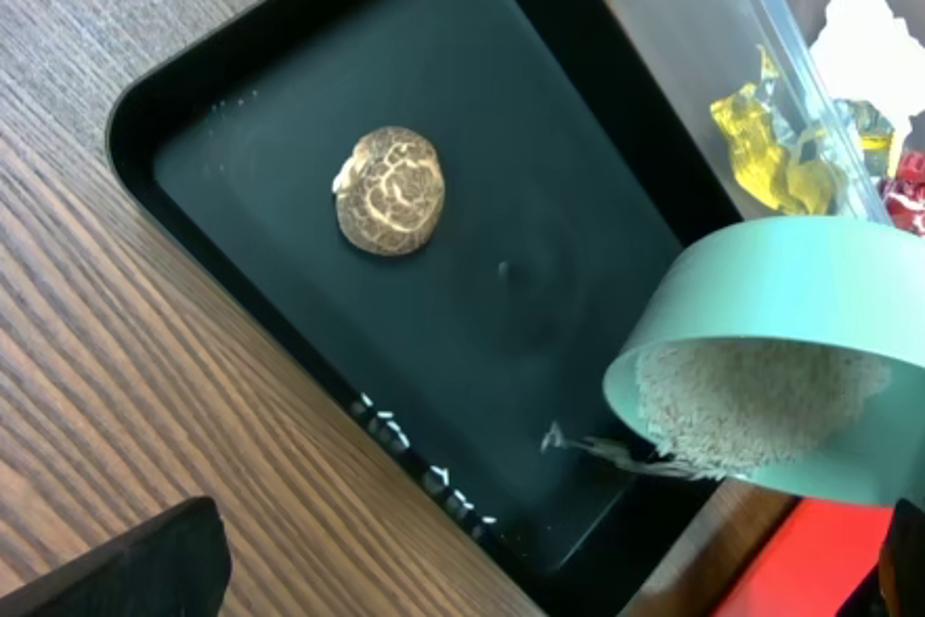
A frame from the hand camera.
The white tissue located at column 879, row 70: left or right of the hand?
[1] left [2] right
[2] right
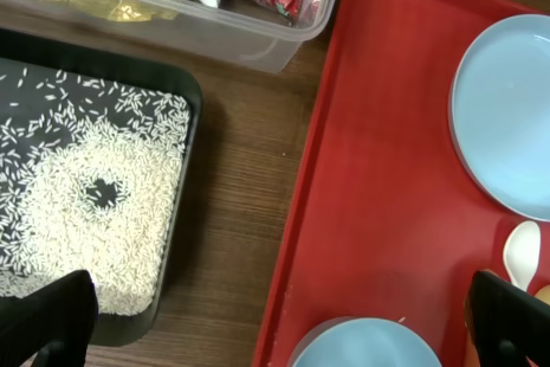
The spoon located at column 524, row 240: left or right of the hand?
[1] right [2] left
[1] right
